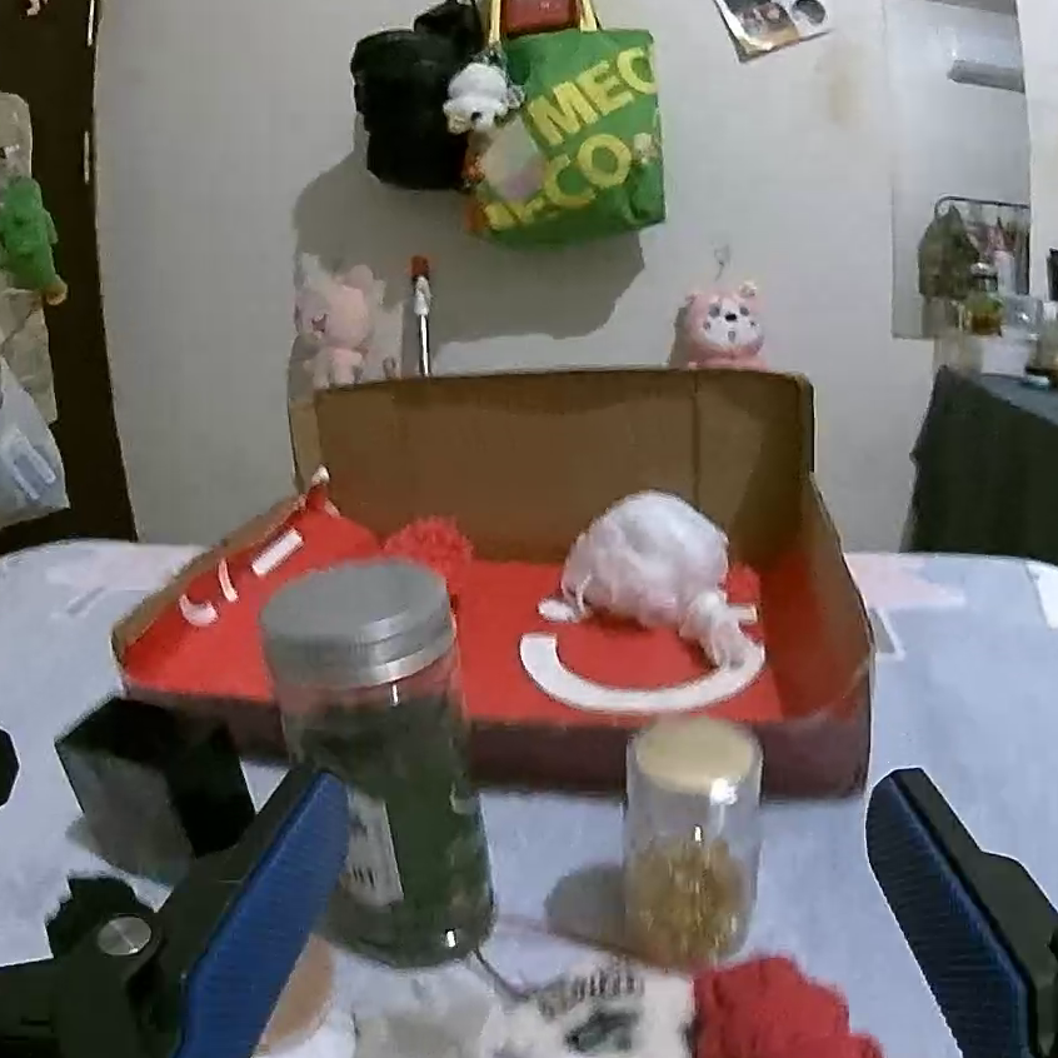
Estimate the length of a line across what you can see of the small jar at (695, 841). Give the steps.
True span ≈ 4.0 cm
Endpoints: (625, 839), (760, 843)
Span in the image = √((760 − 625)² + (843 − 839)²) = 135 px
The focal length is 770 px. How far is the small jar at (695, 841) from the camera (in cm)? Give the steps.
Depth = focal length × true span ÷ span in the image = 770 × 4.0 ÷ 135 = 22.8 cm
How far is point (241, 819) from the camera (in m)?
0.27
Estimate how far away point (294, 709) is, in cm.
19.8
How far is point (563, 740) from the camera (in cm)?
29.7
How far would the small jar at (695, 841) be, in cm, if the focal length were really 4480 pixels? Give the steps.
Depth = focal length × true span ÷ span in the image = 4480 × 4.0 ÷ 135 = 132.7 cm
